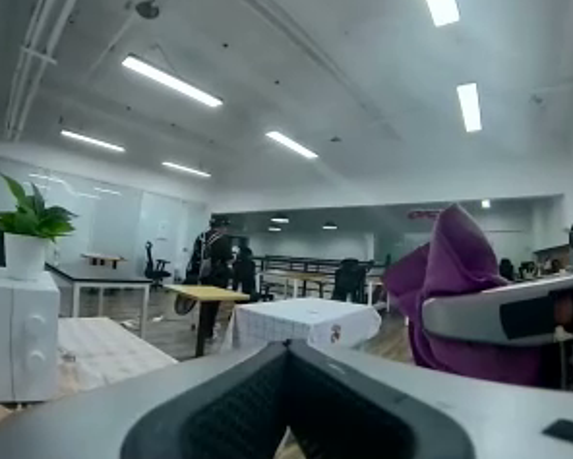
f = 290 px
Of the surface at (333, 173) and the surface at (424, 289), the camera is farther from the surface at (333, 173).
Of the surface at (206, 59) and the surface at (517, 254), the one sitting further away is the surface at (517, 254).
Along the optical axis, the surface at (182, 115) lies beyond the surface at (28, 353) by four hundred eighty-three centimetres.
